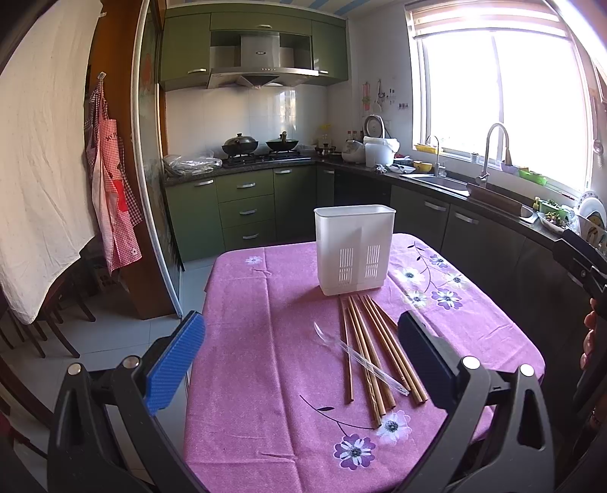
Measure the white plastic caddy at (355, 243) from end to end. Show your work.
Physical size ≈ 16.5 cm
Edges: (354, 205), (358, 290)
Apparent size = √((358 − 354)² + (290 − 205)²) = 85 px
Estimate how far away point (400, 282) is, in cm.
47.0
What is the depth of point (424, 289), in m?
0.441
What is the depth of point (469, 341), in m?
0.303
